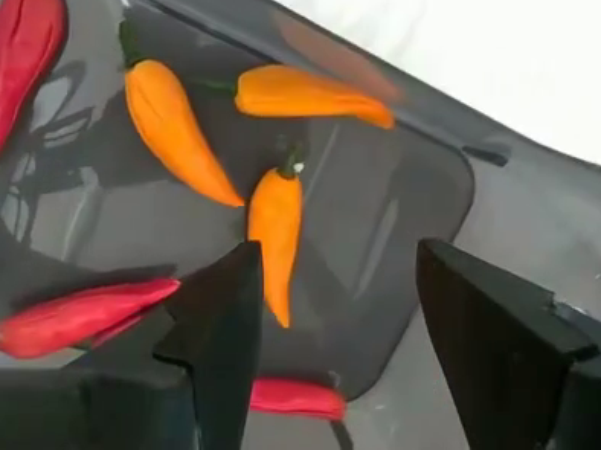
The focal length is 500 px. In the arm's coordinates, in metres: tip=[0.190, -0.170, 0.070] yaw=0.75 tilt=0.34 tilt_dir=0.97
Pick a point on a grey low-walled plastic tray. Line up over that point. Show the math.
Grey low-walled plastic tray: pixel (14, 267)
Spot straight below the gripper: (260, 189)
Error right in the picture ≈ -0.080 m
Error up in the picture ≈ -0.023 m
Picture right, in the arm's axes = (cos(yaw), sin(yaw)) = (cos(0.75), sin(0.75)) = (0.732, 0.682)
Picture up, in the arm's axes = (-sin(yaw), cos(yaw)) = (-0.682, 0.732)
Move = error right × picture right + error up × picture up = -0.080 × (0.732, 0.682) + (-0.023) × (-0.682, 0.732) = (-0.043, -0.071) m
New position = tip + move = (0.190, -0.170) + (-0.043, -0.071) = (0.147, -0.241) m
Distance to move = √((-0.043)² + (-0.071)²) = 0.083 m
Lined up before moving (within 0.02 m)? 0.083 ≥ 0.02, so no
